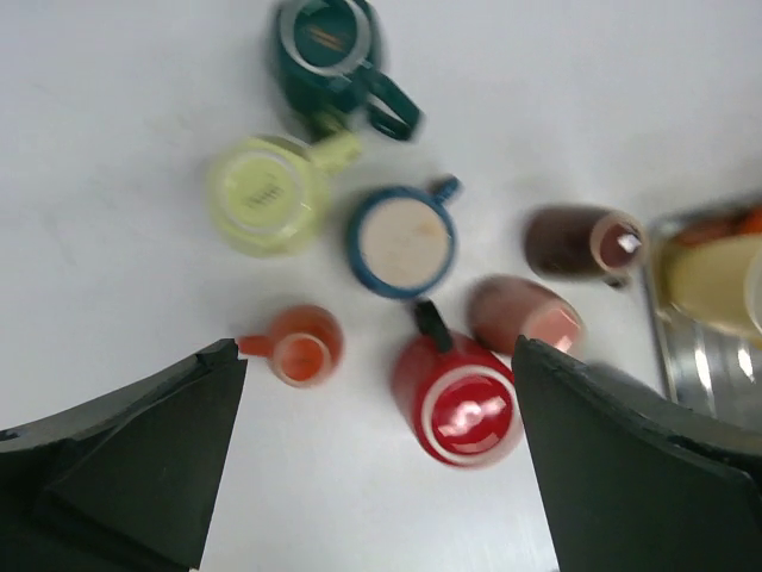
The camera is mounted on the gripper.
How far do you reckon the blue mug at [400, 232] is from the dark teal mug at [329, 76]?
Best guess: 0.110 m.
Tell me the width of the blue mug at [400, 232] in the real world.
Just about 0.079 m.
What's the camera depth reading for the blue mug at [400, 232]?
Looks like 0.326 m.
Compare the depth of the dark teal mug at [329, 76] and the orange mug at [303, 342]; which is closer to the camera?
the dark teal mug
